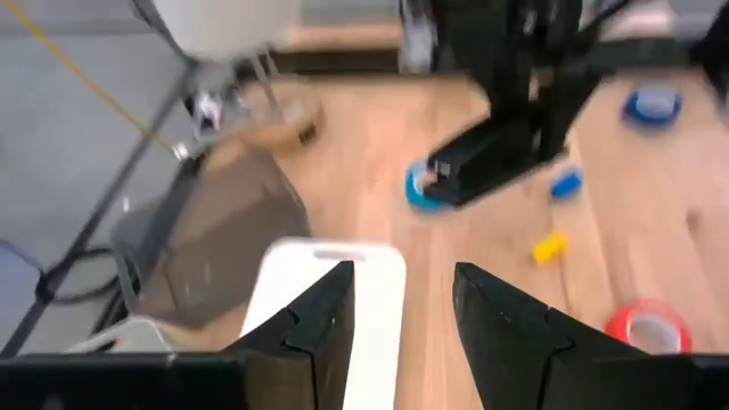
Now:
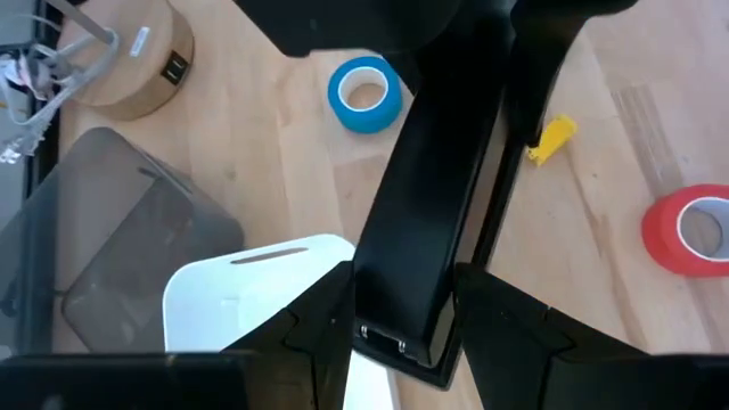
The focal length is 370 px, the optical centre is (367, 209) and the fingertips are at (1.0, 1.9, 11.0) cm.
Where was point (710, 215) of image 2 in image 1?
[655, 331]
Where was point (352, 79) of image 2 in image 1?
[421, 176]
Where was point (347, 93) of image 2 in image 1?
[416, 183]
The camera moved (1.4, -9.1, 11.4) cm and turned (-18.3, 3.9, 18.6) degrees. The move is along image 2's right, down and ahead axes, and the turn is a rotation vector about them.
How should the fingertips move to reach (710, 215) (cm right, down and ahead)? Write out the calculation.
Match in image 1: (655, 331)
Lens distortion: small
With the camera's turn undone = (655, 331) rotated by (18.3, -3.9, -18.6) degrees = (617, 121)
Parallax in y = 121 - 215 = -94 px
Pixels from centre = 121 - 209 = -88 px
Depth = (focal length * move down - pixels from centre * move ahead) / parallax = (370 * (-9.1) - (-88) * 11.4) / (-94) = (-3367 - (-1003.2)) / (-94) = -2363.8 / (-94) = 25.1 cm
Right of the camera: about 23.6 cm
Down from the camera: about 0.4 cm
From the fingertips = (right, down, depth) - fingertips = (23.6, 0.4, 25.1) - (1.0, 1.9, 11.0) = (22.6, -1.5, 14.1) cm
Between the fingers? no
